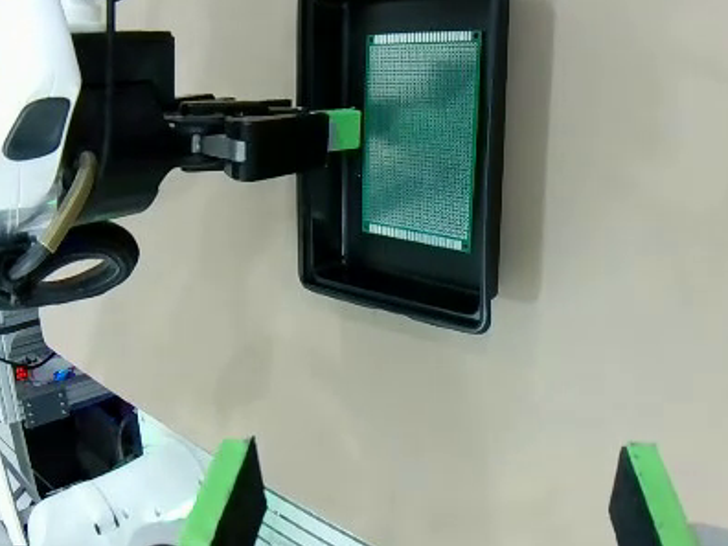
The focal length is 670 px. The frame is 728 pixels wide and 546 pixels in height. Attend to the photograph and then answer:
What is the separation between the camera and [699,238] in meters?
0.27

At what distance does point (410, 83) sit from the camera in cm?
36.2

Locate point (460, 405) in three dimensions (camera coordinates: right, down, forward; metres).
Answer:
(0.056, 0.079, 0.381)

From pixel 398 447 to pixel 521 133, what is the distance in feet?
0.72

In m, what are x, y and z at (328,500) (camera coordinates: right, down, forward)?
(-0.030, 0.174, 0.482)

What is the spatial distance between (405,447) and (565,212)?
19.2 cm

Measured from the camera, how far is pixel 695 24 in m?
0.25

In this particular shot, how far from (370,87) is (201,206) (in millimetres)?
205

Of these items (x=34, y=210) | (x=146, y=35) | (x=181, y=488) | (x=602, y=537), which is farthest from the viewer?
(x=181, y=488)

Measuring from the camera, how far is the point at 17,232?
253 mm

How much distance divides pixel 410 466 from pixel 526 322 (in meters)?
0.14

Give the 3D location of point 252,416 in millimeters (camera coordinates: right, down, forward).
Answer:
(-93, 117, 527)

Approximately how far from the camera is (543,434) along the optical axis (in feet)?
1.13

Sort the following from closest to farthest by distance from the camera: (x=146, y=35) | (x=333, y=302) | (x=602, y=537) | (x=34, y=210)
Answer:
(x=34, y=210)
(x=146, y=35)
(x=602, y=537)
(x=333, y=302)

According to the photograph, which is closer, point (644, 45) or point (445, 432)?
point (644, 45)

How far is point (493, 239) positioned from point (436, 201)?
5.6 cm

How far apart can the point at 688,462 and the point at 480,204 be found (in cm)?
16.7

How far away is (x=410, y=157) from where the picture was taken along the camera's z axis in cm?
37.2

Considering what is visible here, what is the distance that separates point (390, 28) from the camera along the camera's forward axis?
0.36m

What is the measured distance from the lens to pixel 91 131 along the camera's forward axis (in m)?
0.26

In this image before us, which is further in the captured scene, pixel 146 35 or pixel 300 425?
pixel 300 425

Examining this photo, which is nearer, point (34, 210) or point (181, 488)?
point (34, 210)

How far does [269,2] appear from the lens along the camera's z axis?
430mm
